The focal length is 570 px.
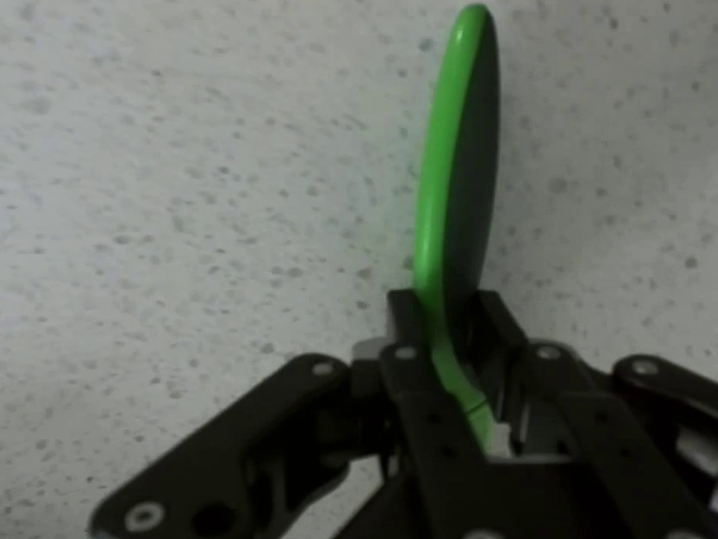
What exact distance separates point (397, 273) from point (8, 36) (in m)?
0.125

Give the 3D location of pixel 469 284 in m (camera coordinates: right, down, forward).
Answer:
(0.032, 0.004, 0.166)

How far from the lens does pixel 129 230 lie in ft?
0.528

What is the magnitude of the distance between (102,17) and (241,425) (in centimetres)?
11.7

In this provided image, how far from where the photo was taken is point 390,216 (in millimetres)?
171

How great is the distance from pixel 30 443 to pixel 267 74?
0.130 metres

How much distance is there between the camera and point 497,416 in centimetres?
14.5

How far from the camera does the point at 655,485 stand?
0.082 metres

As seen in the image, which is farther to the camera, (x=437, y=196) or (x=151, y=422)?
(x=151, y=422)

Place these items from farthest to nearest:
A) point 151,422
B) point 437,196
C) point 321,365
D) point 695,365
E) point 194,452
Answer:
1. point 695,365
2. point 151,422
3. point 437,196
4. point 321,365
5. point 194,452

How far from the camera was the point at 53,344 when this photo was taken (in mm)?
164

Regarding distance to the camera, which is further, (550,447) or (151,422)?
(151,422)

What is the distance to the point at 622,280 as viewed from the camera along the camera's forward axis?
0.611ft

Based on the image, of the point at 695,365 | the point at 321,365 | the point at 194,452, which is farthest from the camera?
the point at 695,365

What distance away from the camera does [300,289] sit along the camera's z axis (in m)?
0.172

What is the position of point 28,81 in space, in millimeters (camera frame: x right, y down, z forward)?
(-89, -51, 150)

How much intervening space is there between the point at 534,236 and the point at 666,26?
7.2 cm

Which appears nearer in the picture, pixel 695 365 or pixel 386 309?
pixel 386 309

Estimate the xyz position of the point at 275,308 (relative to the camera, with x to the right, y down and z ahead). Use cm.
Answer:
(-2.5, 1.2, 17.1)

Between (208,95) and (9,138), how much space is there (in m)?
0.055

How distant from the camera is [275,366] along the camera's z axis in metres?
0.175

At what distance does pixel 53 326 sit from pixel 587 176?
16.6cm

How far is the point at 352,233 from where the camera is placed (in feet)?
0.560
